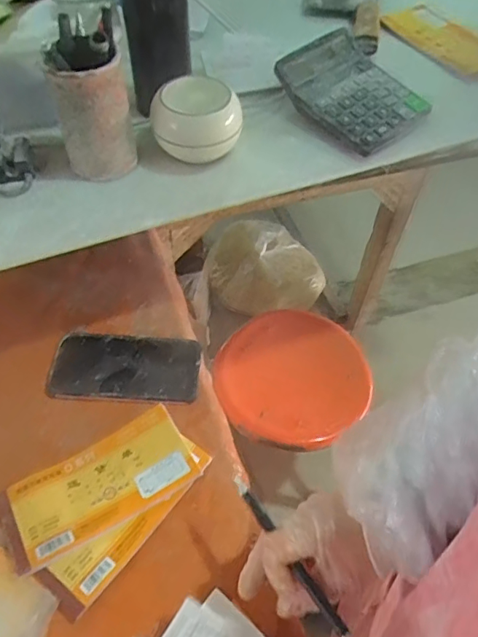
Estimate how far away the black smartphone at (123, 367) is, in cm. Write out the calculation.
Edge pixels: (51, 364), (199, 370)
Actual size across the view ≈ 16.4 cm
Size in the image = sqrt((199 - 51)^2 + (370 - 364)^2) = 148 px
Focal length ≈ 510 px
Distance = focal length * actual size / size in the image = 510 * 16.4 / 148 = 56.5 cm
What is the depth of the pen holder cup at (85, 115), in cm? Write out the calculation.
Edge pixels: (83, 70), (103, 181)
Actual size across the view ≈ 10.4 cm
Size in the image = sqrt((103 - 83)^2 + (181 - 70)^2) = 113 px
Distance = focal length * actual size / size in the image = 510 * 10.4 / 113 = 46.9 cm
